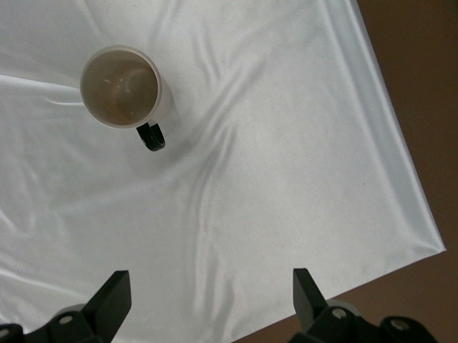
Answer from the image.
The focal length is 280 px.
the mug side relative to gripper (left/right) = left
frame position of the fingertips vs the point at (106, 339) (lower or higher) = higher
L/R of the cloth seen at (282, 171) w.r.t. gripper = right
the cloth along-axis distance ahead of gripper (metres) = 0.258
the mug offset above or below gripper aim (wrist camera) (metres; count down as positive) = -0.144
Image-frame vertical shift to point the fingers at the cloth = up
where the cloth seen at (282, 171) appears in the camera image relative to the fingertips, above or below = above
